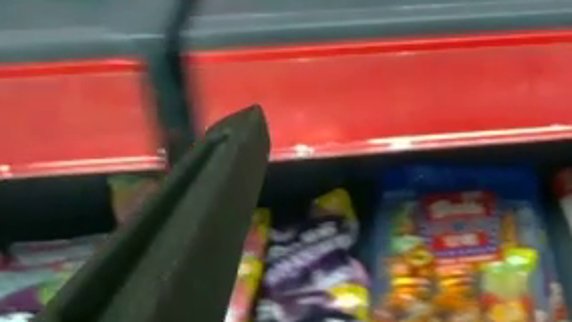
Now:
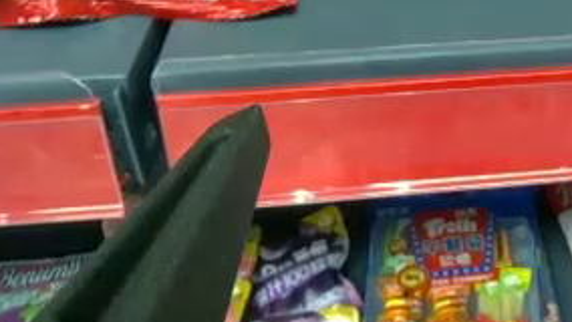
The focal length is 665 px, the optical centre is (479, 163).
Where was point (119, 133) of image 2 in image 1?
[151, 88]
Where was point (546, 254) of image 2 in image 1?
[550, 236]
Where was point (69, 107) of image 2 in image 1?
[104, 63]
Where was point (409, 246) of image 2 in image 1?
[416, 227]
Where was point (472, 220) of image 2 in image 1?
[477, 202]
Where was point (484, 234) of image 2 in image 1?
[489, 216]
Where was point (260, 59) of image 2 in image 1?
[288, 20]
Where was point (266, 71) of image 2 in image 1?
[294, 31]
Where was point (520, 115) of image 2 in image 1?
[532, 74]
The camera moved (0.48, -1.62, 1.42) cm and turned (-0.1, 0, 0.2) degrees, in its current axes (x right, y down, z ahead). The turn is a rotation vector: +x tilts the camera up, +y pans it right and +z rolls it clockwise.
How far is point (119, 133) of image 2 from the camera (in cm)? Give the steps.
Same point in image 1: (151, 88)
Lens distortion: small
Without the rotation = (151, 88) rotated by (0.1, 0, -0.2) degrees = (151, 88)
Parallax in y = 88 − 133 = -45 px
Pixels from centre = 88 − 163 = -75 px
Depth = (focal length × move down − pixels from centre × move ahead) ÷ parallax = (665 × (-1.62) − (-75) × 1.42) ÷ (-45) = (-1077.3 − (-106.5)) ÷ (-45) = -970.8 ÷ (-45) = 21.6 cm
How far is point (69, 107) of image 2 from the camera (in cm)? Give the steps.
Same point in image 1: (104, 63)
Lens distortion: small
Without the rotation = (104, 63) rotated by (0.1, 0, -0.2) degrees = (104, 63)
Parallax in y = 63 − 107 = -44 px
Pixels from centre = 63 − 163 = -100 px
Depth = (focal length × move down − pixels from centre × move ahead) ÷ parallax = (665 × (-1.62) − (-100) × 1.42) ÷ (-44) = (-1077.3 − (-142)) ÷ (-44) = -935.3 ÷ (-44) = 21.3 cm
